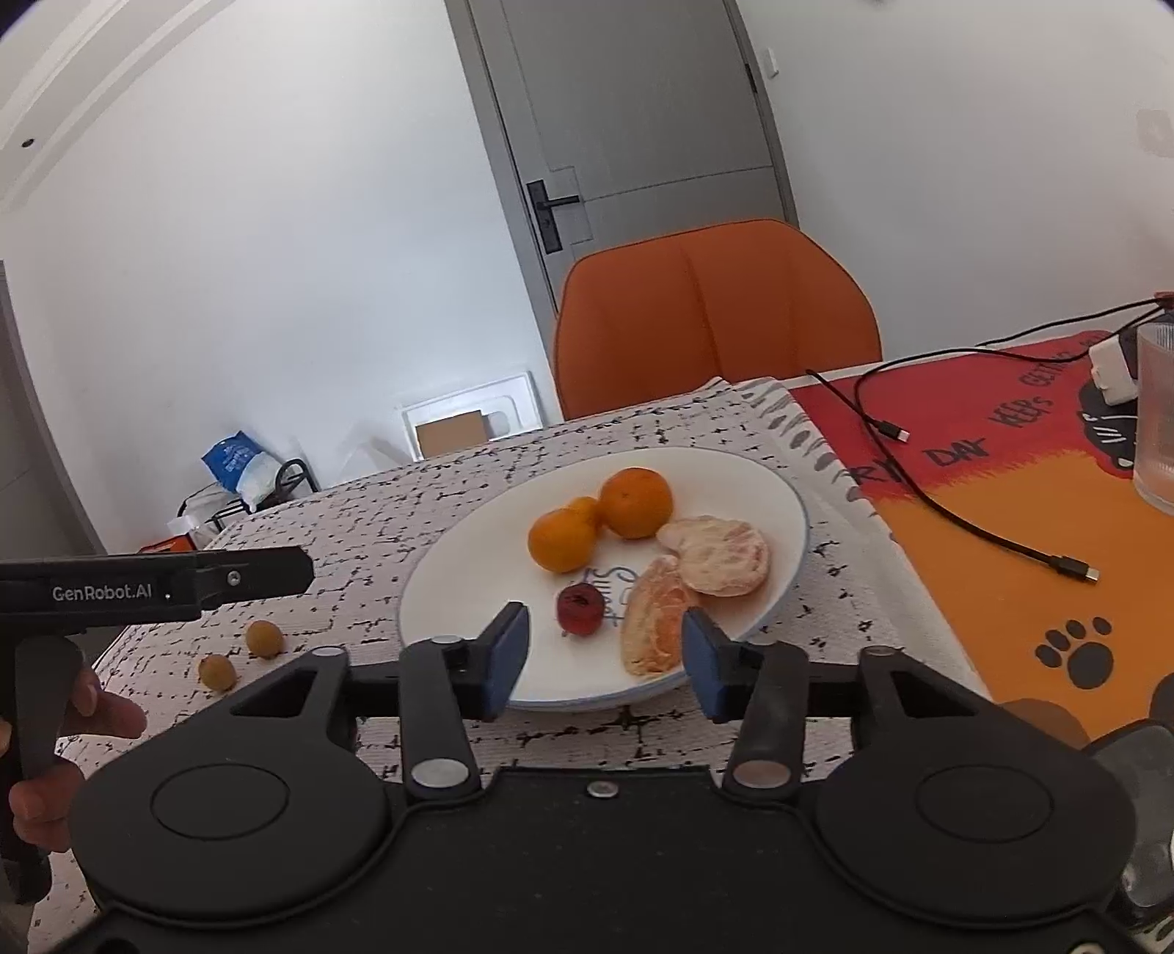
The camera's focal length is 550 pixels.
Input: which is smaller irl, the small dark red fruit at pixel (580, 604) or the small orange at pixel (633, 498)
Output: the small dark red fruit
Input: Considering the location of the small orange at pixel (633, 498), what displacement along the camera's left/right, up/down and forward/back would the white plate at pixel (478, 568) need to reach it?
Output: 0.089 metres right, then 0.041 metres up, then 0.004 metres back
